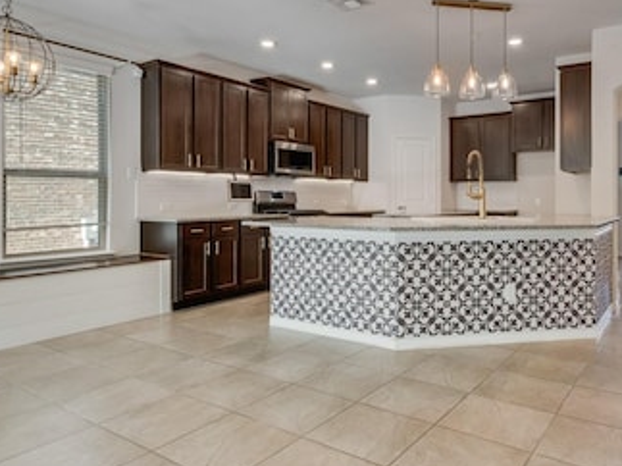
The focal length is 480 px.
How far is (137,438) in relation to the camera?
2.43 metres

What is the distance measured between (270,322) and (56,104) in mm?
2793

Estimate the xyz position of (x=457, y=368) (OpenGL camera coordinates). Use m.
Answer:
(0.95, -0.85, -3.06)

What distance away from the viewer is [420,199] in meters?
7.62

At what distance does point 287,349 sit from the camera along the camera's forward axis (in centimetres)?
362

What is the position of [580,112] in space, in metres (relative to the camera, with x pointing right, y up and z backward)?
(2.88, 1.29, -4.77)

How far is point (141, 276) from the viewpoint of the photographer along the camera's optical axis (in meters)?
4.79

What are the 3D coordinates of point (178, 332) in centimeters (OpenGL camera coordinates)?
(-107, -80, -424)

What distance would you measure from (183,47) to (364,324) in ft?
11.7

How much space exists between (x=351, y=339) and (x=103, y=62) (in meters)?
3.59

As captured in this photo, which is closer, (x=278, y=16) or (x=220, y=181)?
(x=278, y=16)

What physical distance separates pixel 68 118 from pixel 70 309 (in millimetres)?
1773

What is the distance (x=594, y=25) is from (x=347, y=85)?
347 cm

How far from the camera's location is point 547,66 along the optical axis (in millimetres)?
5442

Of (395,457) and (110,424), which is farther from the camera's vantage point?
(110,424)

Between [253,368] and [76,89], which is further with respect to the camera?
[76,89]

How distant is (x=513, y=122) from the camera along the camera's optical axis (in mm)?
6998

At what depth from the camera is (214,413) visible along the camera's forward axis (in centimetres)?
264

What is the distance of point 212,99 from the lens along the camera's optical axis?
216 inches

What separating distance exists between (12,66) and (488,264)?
11.5 ft

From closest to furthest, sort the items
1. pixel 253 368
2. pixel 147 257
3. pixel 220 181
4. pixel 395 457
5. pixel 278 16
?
pixel 395 457
pixel 253 368
pixel 278 16
pixel 147 257
pixel 220 181

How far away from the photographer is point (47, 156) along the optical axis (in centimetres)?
458

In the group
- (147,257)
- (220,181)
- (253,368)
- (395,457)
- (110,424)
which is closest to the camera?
(395,457)
